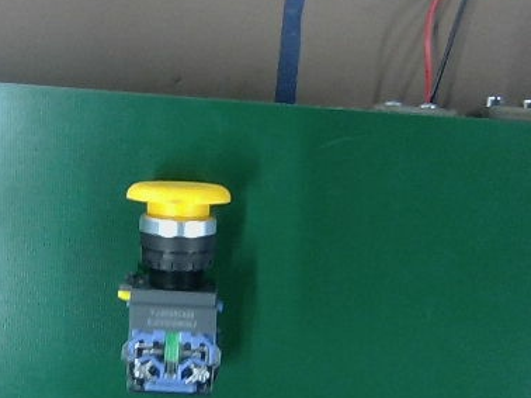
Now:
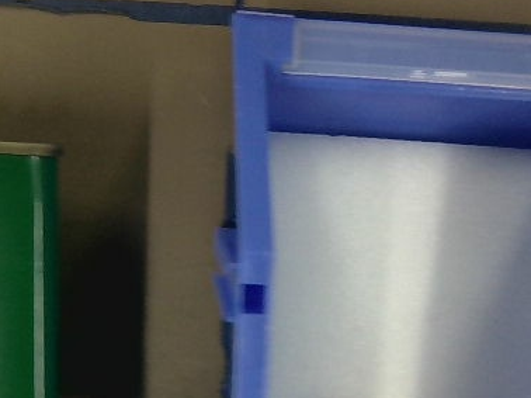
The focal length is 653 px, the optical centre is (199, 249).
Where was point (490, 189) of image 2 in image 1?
out of view
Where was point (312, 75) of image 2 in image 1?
out of view
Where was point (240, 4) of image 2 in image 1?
out of view
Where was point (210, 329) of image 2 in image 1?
out of view
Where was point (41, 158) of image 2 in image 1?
out of view
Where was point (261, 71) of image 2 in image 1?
out of view
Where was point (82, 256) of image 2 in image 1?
out of view
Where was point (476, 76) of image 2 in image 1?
out of view
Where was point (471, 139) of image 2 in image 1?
out of view
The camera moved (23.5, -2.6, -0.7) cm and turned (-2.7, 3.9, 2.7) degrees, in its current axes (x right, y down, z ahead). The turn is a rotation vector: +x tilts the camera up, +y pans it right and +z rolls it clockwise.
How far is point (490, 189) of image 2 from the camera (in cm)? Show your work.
Same point in image 1: out of view, so can't triangulate
Estimated depth: about 32.4 cm
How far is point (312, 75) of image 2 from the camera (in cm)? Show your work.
Same point in image 1: out of view, so can't triangulate
Estimated depth: about 27.7 cm
